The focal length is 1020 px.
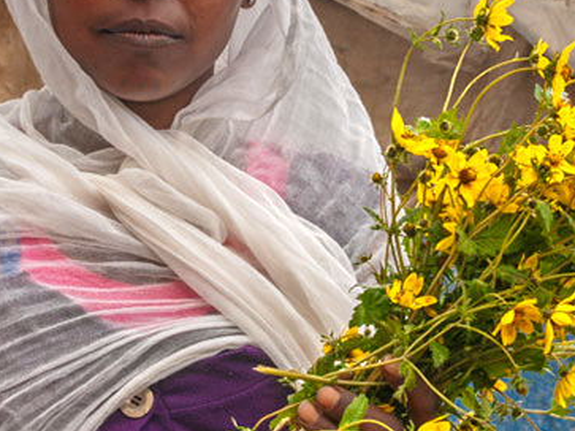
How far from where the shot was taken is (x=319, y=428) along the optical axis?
107cm

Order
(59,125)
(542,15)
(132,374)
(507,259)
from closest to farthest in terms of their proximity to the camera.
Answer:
(507,259) < (132,374) < (59,125) < (542,15)

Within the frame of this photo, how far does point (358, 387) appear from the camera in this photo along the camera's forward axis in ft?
3.63

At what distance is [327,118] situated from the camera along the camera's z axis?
1.72 m

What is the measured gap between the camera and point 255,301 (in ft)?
4.57

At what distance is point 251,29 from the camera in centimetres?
165

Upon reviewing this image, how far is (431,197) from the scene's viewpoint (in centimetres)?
106

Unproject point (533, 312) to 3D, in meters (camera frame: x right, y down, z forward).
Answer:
(0.24, 0.09, 0.97)

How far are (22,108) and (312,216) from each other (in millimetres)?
488

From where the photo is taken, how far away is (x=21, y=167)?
1.46 m

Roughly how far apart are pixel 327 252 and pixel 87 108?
41cm

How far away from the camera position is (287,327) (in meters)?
1.40

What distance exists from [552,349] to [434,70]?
9.34 feet

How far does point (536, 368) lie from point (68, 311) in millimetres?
643

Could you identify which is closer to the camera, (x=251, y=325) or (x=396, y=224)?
(x=396, y=224)

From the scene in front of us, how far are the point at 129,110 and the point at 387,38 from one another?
246 cm

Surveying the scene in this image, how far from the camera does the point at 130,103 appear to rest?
5.02 ft

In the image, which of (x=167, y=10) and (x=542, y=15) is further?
(x=542, y=15)

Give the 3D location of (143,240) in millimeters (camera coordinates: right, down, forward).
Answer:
(-202, 34, 1429)

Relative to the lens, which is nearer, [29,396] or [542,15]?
[29,396]

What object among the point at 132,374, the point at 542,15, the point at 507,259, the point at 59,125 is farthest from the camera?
the point at 542,15

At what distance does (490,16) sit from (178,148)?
55 cm

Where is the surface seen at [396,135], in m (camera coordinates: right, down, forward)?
(0.11, -0.08, 1.01)
